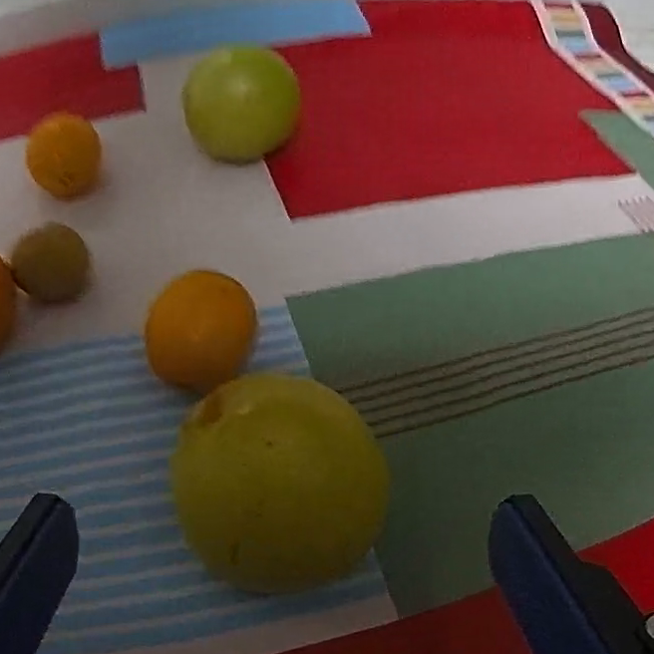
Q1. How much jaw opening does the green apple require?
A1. 49mm

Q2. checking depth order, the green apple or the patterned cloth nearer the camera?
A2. the patterned cloth

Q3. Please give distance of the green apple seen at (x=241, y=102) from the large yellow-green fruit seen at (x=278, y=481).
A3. 165mm

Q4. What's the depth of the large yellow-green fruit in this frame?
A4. 114mm

